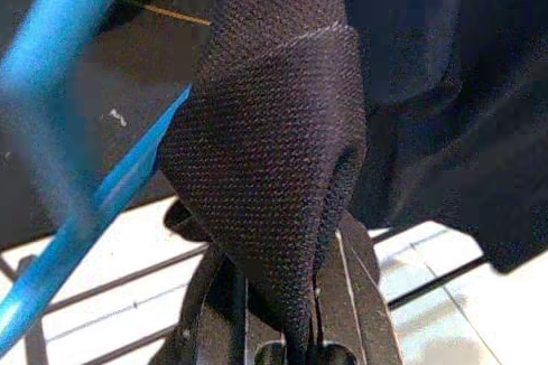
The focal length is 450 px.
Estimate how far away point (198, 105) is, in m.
0.069
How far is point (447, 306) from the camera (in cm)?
83.1
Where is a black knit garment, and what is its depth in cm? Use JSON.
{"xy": [261, 152], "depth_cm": 6.3}
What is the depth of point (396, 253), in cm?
88.6
